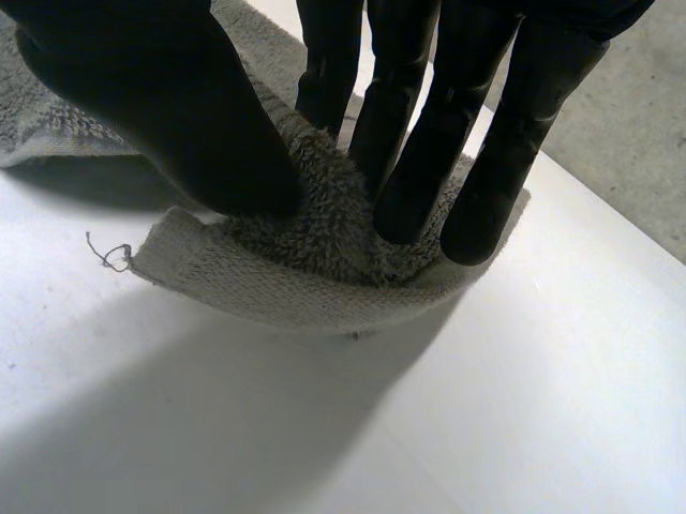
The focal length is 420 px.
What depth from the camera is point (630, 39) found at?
0.50 m

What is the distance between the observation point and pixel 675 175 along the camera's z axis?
51.4cm

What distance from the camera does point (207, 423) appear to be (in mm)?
133

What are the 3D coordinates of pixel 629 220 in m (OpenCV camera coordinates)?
(0.385, -0.044, 0.554)

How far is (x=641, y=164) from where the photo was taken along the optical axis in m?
0.53

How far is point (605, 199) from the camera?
565 mm

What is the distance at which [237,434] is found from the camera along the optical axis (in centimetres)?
13.5

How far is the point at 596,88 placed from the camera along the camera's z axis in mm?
531

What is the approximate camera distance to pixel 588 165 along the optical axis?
1.846 feet

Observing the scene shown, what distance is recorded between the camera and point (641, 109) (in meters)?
0.51

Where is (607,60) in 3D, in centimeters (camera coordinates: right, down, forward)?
(33.1, -23.9, 51.6)
